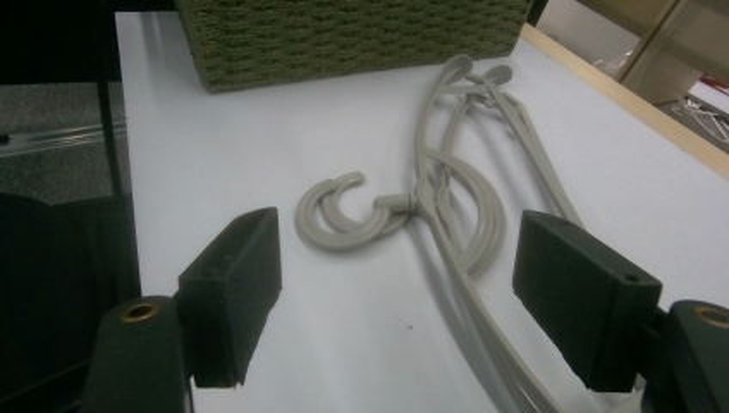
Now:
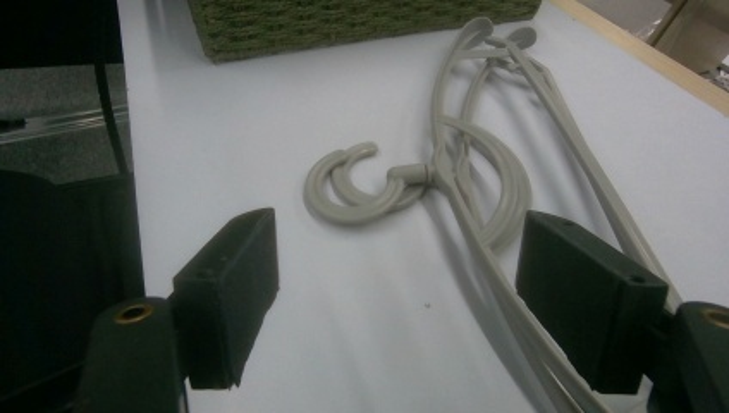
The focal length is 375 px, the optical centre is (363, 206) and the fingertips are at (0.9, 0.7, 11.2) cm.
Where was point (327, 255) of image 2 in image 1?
[317, 279]
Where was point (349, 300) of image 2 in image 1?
[338, 322]
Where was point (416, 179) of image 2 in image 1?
[400, 208]
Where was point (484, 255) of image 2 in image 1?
[462, 280]
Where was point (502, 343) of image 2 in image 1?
[479, 363]
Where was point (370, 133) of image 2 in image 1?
[357, 164]
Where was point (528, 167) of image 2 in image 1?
[503, 197]
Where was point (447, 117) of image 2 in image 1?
[429, 149]
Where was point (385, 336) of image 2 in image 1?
[371, 356]
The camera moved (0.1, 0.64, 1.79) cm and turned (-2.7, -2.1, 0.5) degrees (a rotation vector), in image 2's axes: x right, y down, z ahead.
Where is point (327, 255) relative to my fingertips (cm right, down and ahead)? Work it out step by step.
Match in image 1: (317, 279)
Lens distortion: small
Without the rotation = (317, 279) rotated by (2.7, 2.1, -0.5) degrees = (332, 261)
Parallax in y = 261 − 255 = 6 px, too small to triangulate
Depth by eye ≈ 22.3 cm
Right of the camera = (x − centre x) × depth / focal length = (327 − 363) × 22.3 / 375 = -2.1 cm
Down from the camera = (y − centre y) × depth / focal length = (255 − 206) × 22.3 / 375 = 2.9 cm
Offset = (right, down, depth) − fingertips = (-2.1, 2.9, 22.3) − (0.9, 0.7, 11.2) = (-3.0, 2.2, 11.1) cm
Between the fingers? no
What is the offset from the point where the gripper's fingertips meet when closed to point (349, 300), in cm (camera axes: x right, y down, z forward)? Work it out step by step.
Match in image 1: (338, 322)
Lens distortion: small
Without the rotation = (338, 322) rotated by (2.7, 2.1, -0.5) degrees = (353, 303)
Parallax in x = 353 − 349 = 4 px, too small to triangulate
Depth by eye ≈ 20.7 cm
Right of the camera = (x − centre x) × depth / focal length = (349 − 363) × 20.7 / 375 = -0.8 cm
Down from the camera = (y − centre y) × depth / focal length = (300 − 206) × 20.7 / 375 = 5.2 cm
Offset = (right, down, depth) − fingertips = (-0.8, 5.2, 20.7) − (0.9, 0.7, 11.2) = (-1.7, 4.5, 9.5) cm
Between the fingers? no
